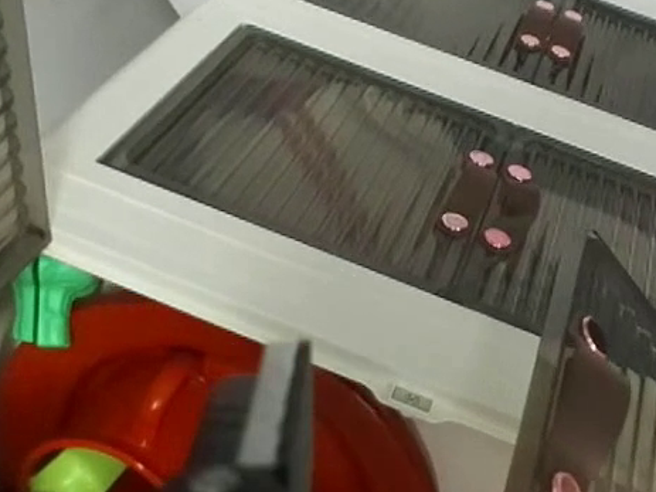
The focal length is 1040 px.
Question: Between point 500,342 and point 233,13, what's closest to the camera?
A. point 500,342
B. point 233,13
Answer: A

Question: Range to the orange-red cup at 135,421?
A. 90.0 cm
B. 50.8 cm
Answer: B

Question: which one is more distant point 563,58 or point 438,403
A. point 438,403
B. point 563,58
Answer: B

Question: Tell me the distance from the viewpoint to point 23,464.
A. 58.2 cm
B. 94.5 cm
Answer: A

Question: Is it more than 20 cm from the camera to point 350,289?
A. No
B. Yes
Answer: B

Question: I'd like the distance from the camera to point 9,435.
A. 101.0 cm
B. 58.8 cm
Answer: B

